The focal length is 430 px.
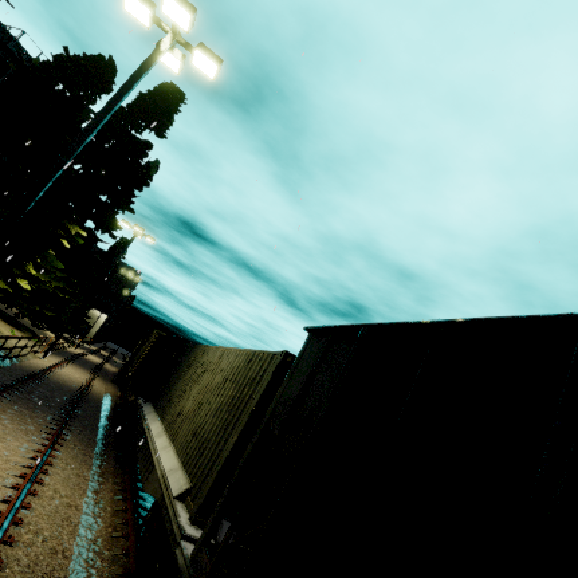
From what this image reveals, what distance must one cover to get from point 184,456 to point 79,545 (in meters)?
2.06

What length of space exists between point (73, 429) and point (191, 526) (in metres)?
10.5

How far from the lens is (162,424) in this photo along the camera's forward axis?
11.9m

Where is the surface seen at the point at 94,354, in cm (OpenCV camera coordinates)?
(-2384, 815, 5678)

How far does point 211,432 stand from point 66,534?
2.91m

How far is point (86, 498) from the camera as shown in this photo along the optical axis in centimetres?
997

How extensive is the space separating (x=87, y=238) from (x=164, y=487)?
33.6m

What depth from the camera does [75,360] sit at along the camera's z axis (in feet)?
124

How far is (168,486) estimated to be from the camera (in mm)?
7354

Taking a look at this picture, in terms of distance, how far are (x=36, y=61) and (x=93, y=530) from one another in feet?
58.2

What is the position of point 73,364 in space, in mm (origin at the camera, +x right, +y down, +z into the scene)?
(-15687, 5519, 33844)

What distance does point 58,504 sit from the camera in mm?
8781

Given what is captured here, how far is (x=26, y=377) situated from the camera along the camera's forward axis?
18222 mm

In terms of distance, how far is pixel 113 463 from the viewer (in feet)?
43.7

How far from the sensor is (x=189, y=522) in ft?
20.0

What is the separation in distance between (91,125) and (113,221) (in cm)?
2785

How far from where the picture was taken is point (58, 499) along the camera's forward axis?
9.01 m

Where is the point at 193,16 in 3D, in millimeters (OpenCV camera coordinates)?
(-2066, -5996, 9768)
